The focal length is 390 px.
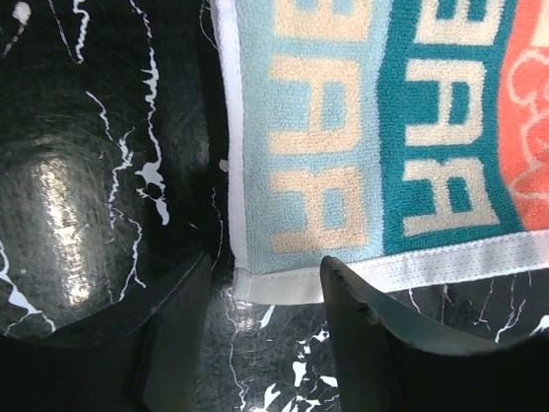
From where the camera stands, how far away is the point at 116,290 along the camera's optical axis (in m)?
0.160

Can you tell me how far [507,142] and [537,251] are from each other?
53 millimetres

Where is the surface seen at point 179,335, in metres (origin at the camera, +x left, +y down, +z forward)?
(0.025, 0.035, 0.101)

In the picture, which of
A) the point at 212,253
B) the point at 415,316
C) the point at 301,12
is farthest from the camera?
the point at 212,253

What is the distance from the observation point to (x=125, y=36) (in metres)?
0.146

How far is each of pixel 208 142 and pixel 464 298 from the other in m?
0.164

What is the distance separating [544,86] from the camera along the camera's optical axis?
17.7 centimetres

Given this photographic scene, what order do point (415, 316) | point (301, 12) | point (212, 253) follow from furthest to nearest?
point (212, 253), point (301, 12), point (415, 316)

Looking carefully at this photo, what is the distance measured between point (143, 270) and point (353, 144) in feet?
0.335

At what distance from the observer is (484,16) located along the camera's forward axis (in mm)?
160

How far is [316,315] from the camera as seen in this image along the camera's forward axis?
189mm

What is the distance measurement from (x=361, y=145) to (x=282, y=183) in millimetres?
37

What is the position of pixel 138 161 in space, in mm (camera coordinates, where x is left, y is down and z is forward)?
(55, -18, 154)

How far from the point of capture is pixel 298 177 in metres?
0.151

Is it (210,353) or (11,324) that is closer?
(11,324)

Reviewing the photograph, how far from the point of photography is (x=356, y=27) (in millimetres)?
146

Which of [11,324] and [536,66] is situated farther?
[536,66]

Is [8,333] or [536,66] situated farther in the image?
[536,66]

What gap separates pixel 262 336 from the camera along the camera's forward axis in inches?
7.20

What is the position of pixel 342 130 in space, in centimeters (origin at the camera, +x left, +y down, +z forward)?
(-2.7, -3.0, 15.4)

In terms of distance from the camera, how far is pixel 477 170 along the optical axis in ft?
0.572

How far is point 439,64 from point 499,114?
0.039m

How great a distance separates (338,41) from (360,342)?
0.109 m
